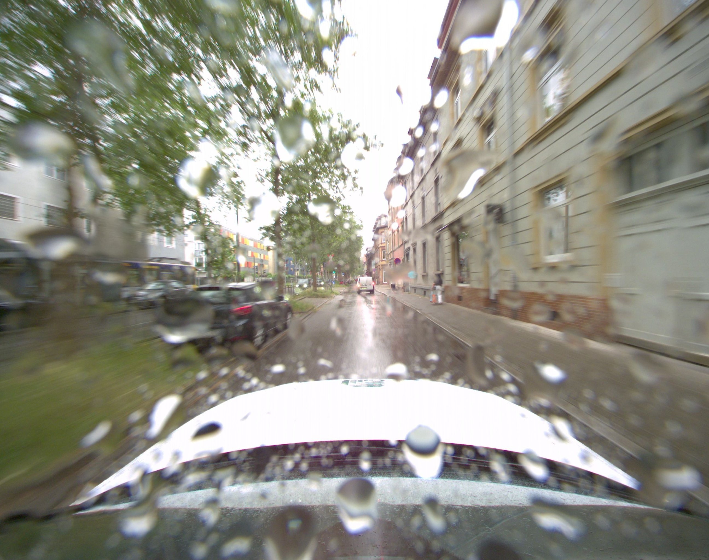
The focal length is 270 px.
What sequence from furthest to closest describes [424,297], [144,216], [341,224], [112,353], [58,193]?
[341,224], [144,216], [424,297], [112,353], [58,193]

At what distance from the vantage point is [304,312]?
38.0 ft

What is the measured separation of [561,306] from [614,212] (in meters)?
2.11

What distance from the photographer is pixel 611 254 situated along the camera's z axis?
5046 mm

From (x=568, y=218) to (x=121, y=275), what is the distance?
19349 millimetres

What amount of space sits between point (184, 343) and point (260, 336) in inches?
52.0

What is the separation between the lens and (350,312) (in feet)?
39.7

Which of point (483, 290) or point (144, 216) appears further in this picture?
point (144, 216)

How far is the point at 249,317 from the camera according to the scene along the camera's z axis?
210 inches

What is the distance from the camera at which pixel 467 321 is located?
841 centimetres

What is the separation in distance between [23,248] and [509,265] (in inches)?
697

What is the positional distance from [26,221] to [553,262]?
99.0ft

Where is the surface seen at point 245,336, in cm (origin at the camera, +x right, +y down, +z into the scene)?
(-229, 116, 536)

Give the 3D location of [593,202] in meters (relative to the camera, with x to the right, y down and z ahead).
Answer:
(4.57, -1.46, 5.17)

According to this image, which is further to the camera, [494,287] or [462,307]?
[462,307]

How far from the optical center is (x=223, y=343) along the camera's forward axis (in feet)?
17.0

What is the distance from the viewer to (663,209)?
4223 millimetres

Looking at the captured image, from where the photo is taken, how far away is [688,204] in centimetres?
388

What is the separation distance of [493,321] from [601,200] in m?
4.05

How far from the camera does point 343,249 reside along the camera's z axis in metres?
57.2

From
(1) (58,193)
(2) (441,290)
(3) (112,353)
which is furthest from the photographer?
(2) (441,290)

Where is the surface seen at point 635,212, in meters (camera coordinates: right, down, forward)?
(4.82, -1.14, 4.63)

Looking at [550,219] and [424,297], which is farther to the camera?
[424,297]
